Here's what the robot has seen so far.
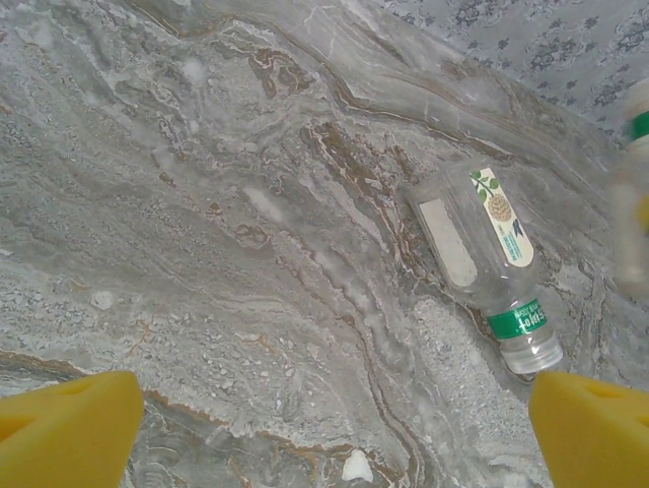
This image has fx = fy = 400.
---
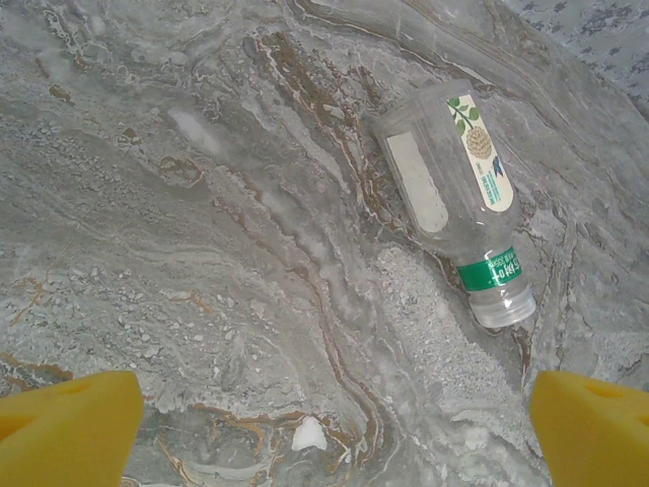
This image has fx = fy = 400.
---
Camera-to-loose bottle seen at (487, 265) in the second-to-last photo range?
278 millimetres
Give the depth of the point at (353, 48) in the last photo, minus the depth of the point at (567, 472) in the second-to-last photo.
212 millimetres
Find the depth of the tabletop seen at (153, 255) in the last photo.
197 millimetres
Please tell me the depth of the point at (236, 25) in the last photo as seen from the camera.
246 millimetres
